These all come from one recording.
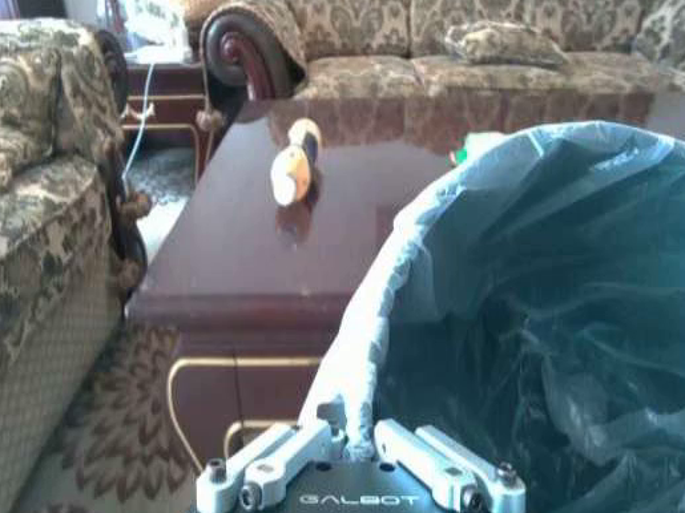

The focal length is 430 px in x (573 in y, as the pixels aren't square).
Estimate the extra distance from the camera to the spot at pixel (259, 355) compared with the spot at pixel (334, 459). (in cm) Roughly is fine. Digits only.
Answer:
47
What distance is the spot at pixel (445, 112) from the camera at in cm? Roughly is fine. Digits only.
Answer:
117
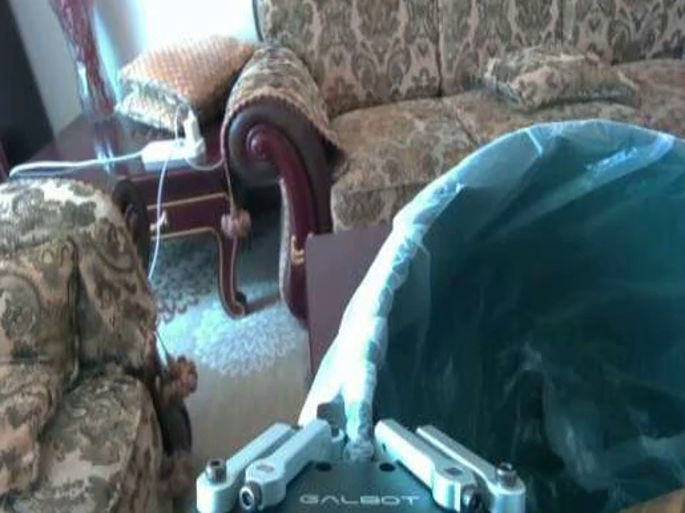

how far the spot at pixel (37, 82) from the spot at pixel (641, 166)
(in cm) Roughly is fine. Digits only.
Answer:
251
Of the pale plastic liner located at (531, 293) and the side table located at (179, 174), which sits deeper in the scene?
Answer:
side table
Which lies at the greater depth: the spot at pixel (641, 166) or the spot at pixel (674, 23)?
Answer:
spot at pixel (674, 23)
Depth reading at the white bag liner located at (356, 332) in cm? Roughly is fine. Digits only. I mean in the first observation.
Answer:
18
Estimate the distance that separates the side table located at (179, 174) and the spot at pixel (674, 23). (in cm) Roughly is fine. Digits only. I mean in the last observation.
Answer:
210
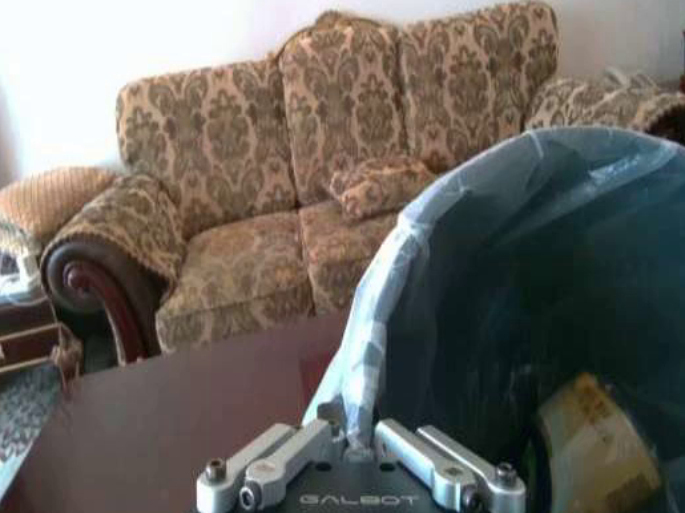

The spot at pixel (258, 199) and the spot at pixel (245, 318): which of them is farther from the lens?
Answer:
spot at pixel (258, 199)
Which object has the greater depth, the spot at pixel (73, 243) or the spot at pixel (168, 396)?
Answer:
spot at pixel (73, 243)
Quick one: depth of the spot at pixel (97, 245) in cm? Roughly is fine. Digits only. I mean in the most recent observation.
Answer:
135
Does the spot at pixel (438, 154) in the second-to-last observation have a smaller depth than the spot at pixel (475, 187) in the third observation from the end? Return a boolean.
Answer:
false
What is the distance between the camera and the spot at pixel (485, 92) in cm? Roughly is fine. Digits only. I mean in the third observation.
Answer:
203
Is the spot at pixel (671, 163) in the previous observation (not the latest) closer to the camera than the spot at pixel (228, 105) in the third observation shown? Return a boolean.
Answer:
true
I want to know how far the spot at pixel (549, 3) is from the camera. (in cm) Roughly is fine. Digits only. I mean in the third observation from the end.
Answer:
211
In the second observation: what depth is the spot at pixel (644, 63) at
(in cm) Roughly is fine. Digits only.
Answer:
190
